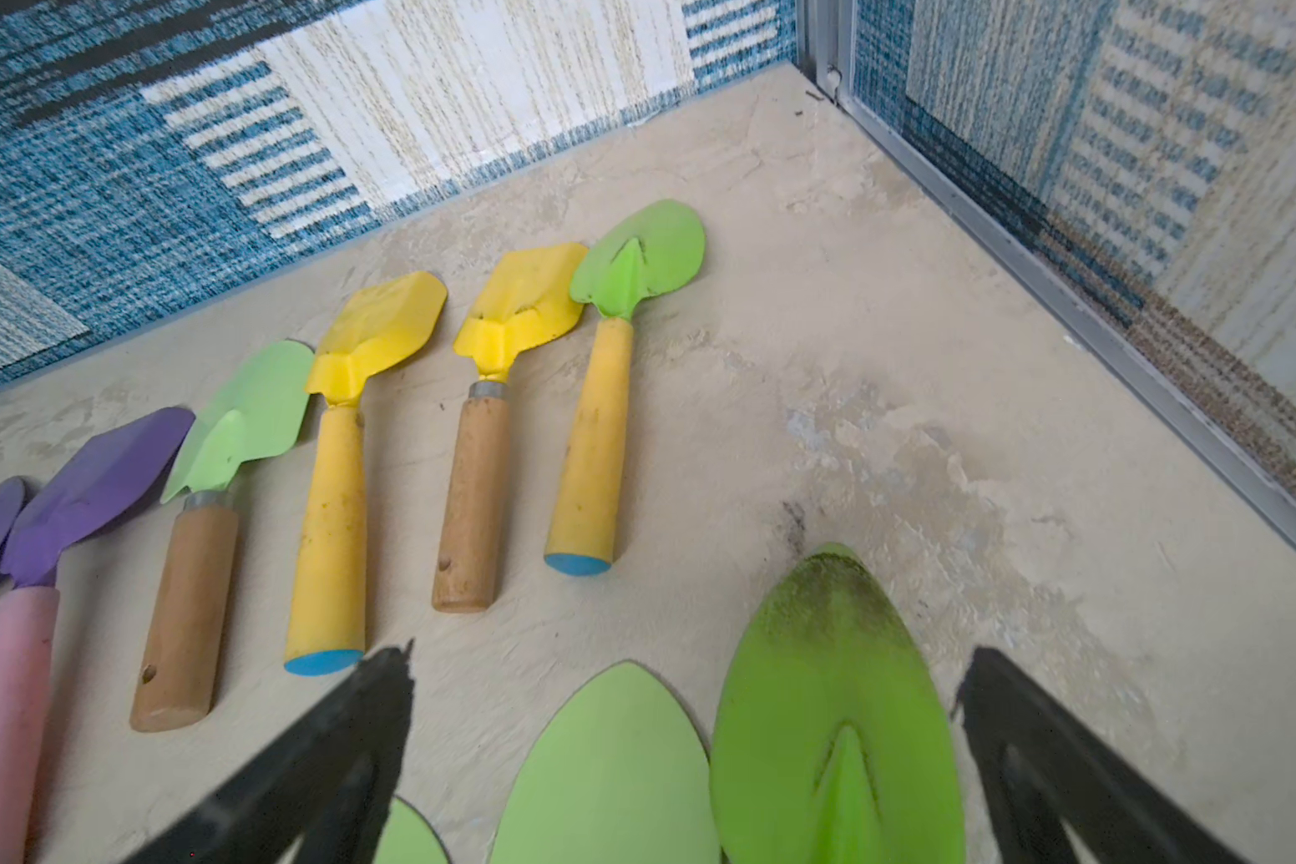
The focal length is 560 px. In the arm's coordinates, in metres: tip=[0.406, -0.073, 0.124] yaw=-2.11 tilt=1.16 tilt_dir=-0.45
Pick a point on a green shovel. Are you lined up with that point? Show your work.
Green shovel: at (837, 742)
Where the gripper would land, going straight down: (747, 758)
Gap right in the picture ≈ 0.025 m
Gap up in the picture ≈ 0.003 m
Picture right, in the arm's axes = (cos(yaw), sin(yaw)) = (cos(-2.11), sin(-2.11)) = (-0.513, -0.858)
Picture up, in the arm's axes = (-sin(yaw), cos(yaw)) = (0.858, -0.513)
Move = gap right · picture right + gap up · picture up = 0.025 · (-0.513, -0.858) + 0.003 · (0.858, -0.513) = (-0.010, -0.023) m
New position = tip + move = (0.406, -0.073) + (-0.010, -0.023) = (0.396, -0.096) m
Length of the move = √((-0.010)² + (-0.023)²) = 0.025 m
Lined up (within 0.02 m)? 0.025 ≥ 0.02, so no
